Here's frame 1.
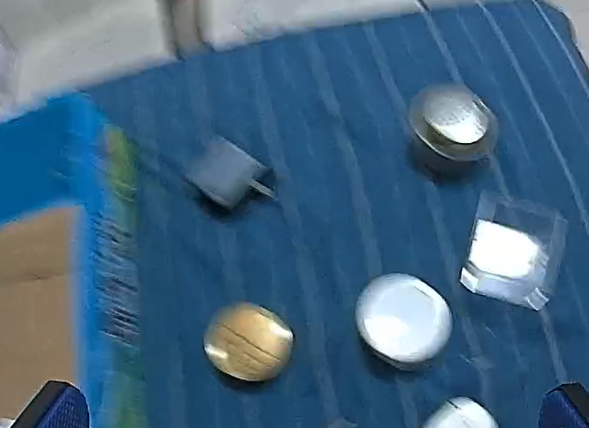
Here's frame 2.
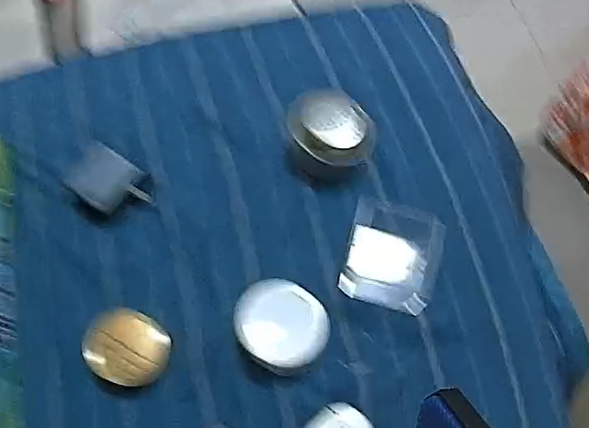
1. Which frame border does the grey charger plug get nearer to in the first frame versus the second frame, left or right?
Right.
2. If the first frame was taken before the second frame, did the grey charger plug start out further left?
No.
